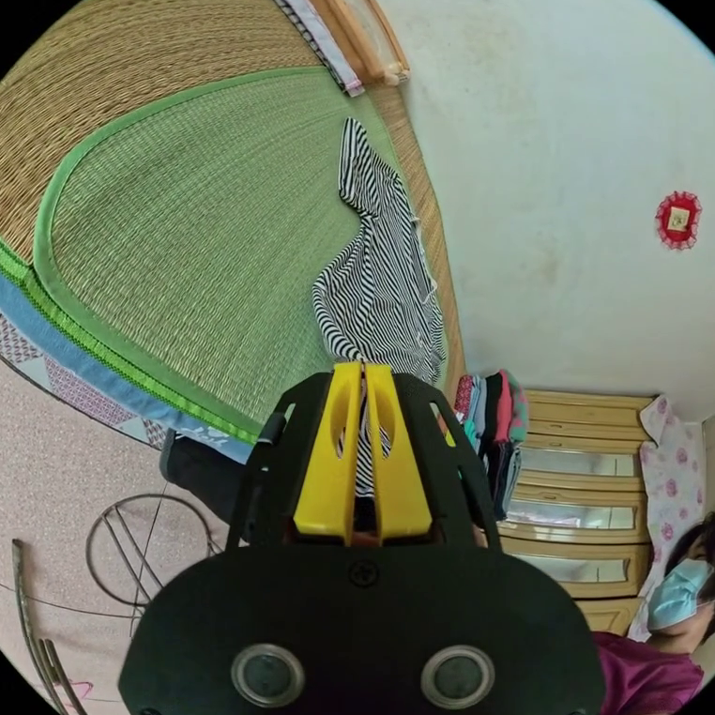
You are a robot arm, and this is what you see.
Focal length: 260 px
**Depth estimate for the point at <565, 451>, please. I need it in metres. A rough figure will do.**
1.63m

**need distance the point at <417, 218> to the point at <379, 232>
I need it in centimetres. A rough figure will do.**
27cm

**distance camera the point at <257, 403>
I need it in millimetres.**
336mm

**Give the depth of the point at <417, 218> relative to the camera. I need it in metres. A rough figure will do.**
0.76m

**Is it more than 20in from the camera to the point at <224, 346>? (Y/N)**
N

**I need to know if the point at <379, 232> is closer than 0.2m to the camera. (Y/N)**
N

